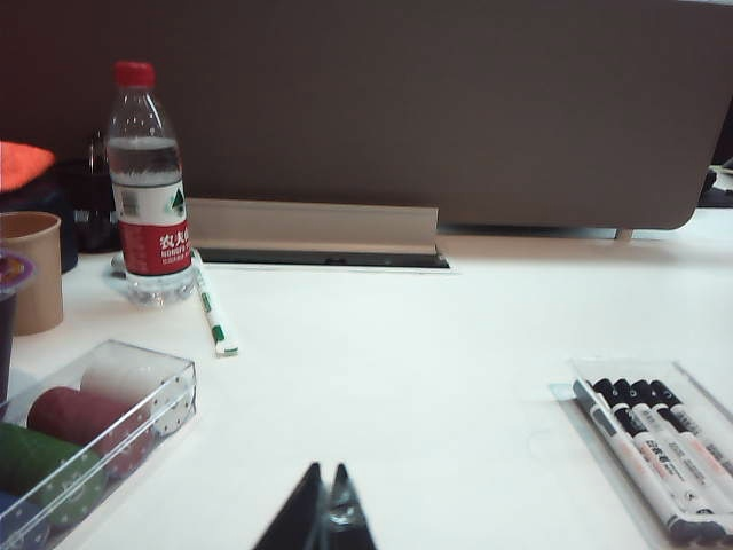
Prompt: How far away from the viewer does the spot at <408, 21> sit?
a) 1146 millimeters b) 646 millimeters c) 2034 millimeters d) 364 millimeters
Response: b)

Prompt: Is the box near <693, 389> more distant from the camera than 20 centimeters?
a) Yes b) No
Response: a)

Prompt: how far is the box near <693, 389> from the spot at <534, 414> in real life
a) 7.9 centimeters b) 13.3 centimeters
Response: b)

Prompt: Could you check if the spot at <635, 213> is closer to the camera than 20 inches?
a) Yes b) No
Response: b)

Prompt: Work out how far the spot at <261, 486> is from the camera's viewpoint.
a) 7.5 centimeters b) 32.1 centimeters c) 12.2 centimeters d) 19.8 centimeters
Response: b)

